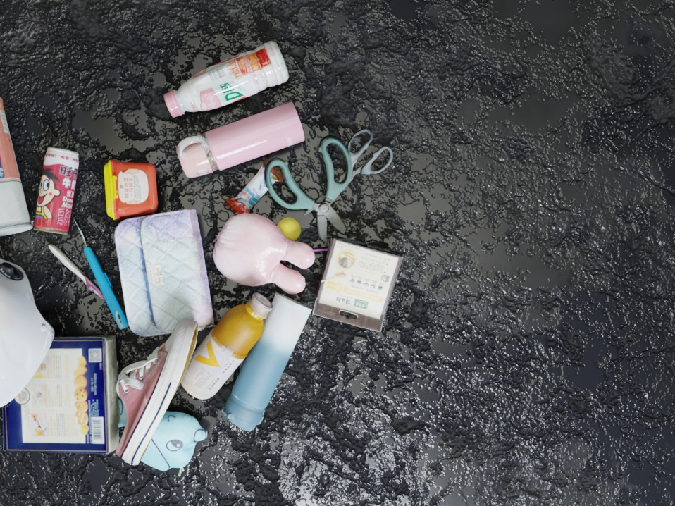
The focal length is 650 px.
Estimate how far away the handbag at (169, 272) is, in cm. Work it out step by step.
Edges: (151, 214), (171, 332)
Actual size across the view ≈ 18.9 cm
Size in the image = √((171 − 151)² + (332 − 214)²) = 120 px
Depth = focal length × actual size / size in the image = 650 × 18.9 / 120 = 102.4 cm
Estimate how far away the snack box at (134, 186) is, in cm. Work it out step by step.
Edges: (115, 160), (115, 220)
Actual size across the view ≈ 9.4 cm
Size in the image = 220 − 160 = 60 px
Depth = focal length × actual size / size in the image = 650 × 9.4 / 60 = 101.8 cm
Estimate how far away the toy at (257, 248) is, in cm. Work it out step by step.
Edges: (217, 234), (310, 266)
Actual size across the view ≈ 15.6 cm
Size in the image = √((310 − 217)² + (266 − 234)²) = 98 px
Depth = focal length × actual size / size in the image = 650 × 15.6 / 98 = 103.5 cm
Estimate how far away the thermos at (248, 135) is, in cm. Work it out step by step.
Edges: (180, 163), (301, 120)
Actual size across the view ≈ 20.1 cm
Size in the image = √((301 − 180)² + (163 − 120)²) = 128 px
Depth = focal length × actual size / size in the image = 650 × 20.1 / 128 = 102.1 cm
